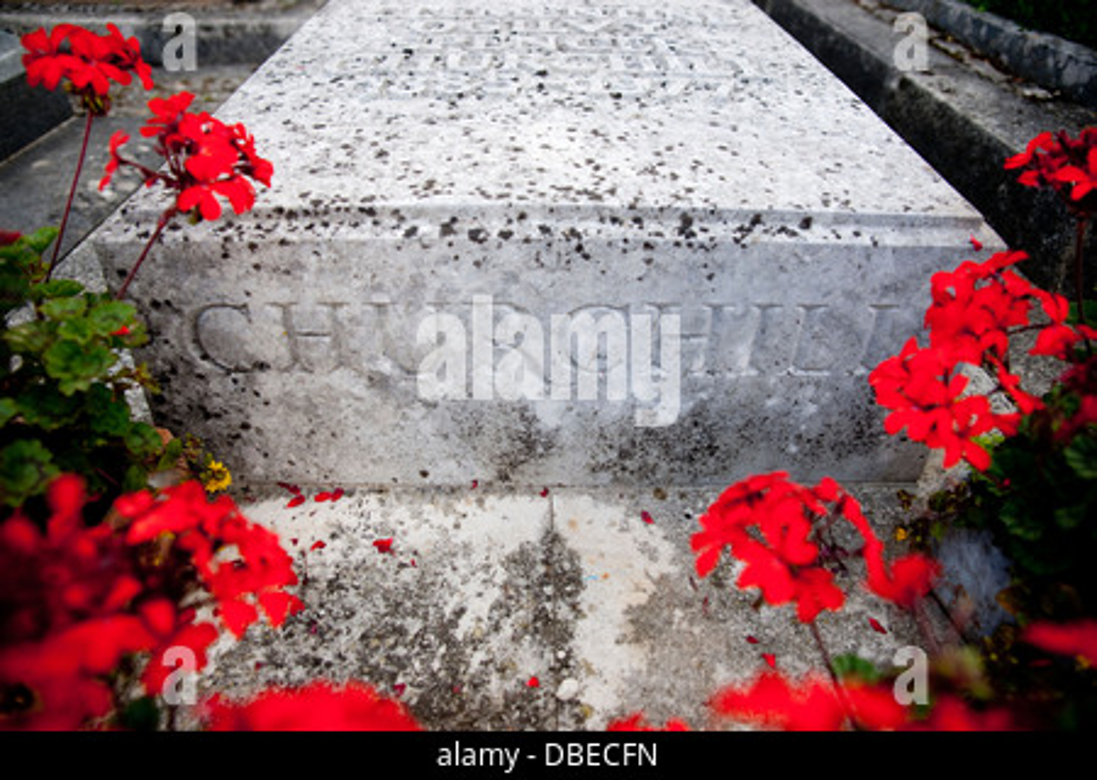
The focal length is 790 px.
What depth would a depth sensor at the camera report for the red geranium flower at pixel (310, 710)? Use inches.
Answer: 16.8
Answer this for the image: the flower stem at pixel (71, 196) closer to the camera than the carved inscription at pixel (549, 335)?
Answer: yes
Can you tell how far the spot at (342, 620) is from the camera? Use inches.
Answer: 23.4
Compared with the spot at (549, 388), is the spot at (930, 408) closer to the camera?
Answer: yes
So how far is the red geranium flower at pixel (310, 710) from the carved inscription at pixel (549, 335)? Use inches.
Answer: 12.6
